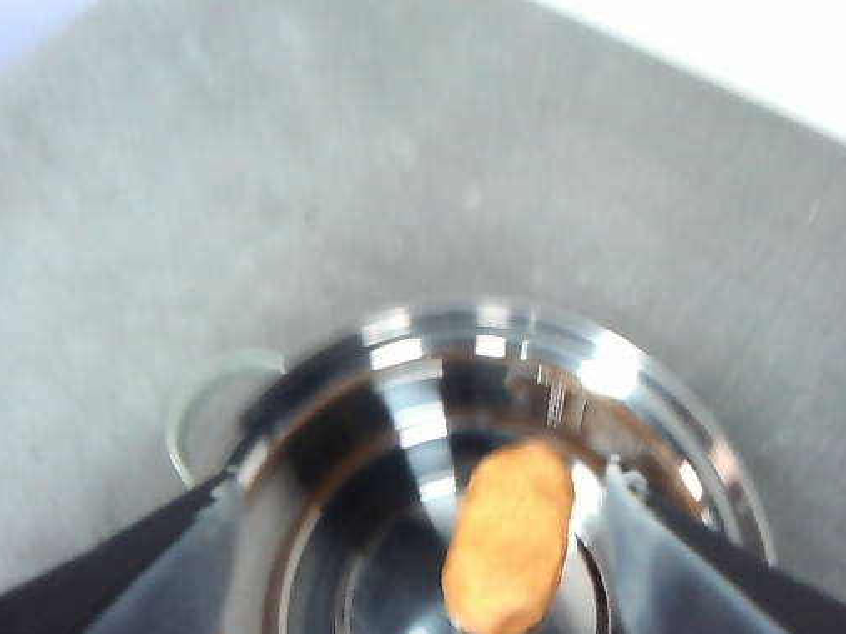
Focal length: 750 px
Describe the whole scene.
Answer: A shiny metal bowl sits on a grey surface, with an oblong orange lump resembling a potato at or above it, between two gripper fingers. A pale green curved rim or ring shows to the left of the bowl. The top right corner is bright white, and parts of the picture are blurry.
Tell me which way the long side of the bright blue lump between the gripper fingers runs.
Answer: The lump between the gripper fingers is orange, not blue, and its long side runs roughly up and down the image.
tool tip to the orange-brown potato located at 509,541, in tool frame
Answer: right 32 millimetres; down 122 millimetres; forward 152 millimetres
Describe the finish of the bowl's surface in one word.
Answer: Shiny
